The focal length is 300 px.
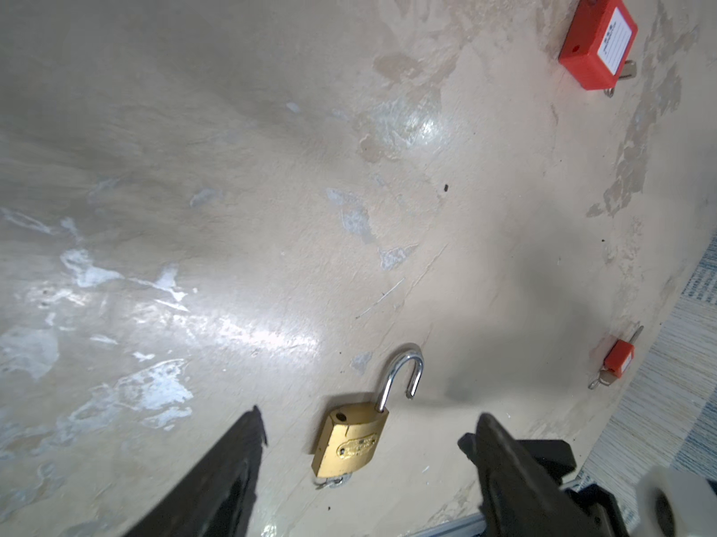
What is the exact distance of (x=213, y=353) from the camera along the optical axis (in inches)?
6.01

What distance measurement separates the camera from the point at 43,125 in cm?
9.9

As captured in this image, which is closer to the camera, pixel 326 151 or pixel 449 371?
pixel 326 151

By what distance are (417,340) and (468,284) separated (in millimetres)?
58

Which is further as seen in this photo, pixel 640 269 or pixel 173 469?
pixel 640 269

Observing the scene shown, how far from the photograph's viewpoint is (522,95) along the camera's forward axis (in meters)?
0.195

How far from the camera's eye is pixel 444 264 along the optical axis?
8.37 inches

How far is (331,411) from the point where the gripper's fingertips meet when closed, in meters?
0.121

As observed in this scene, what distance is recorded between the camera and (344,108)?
0.466ft

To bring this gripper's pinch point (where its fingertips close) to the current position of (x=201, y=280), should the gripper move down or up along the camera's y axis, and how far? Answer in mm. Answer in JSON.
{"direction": "up", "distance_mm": 43}

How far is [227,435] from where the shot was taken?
8.5 cm

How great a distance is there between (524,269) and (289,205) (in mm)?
222

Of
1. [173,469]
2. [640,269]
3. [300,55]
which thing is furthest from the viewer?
[640,269]

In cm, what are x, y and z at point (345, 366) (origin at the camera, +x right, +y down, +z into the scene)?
(-0.9, 5.9, 19.9)

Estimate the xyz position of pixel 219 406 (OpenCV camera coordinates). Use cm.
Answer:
(-7.3, 6.8, 16.4)

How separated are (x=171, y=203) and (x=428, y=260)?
0.485 ft

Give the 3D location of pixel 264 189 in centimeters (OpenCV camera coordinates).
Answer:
(-4.3, -3.4, 13.8)

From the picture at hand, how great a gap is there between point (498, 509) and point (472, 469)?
329mm

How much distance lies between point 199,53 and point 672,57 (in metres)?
0.414

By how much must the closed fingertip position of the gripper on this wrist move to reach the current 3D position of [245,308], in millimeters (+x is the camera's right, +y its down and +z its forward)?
(-59, -30, 57)

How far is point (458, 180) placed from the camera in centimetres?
19.3

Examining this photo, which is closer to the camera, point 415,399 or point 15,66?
point 15,66

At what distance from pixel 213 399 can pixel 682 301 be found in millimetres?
923

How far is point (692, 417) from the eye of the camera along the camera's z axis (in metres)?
0.585

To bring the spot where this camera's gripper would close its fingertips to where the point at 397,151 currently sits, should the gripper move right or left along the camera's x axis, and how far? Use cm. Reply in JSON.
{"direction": "right", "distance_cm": 1.9}

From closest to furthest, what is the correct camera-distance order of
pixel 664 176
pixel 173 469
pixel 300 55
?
pixel 300 55 < pixel 173 469 < pixel 664 176

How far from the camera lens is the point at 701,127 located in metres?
0.365
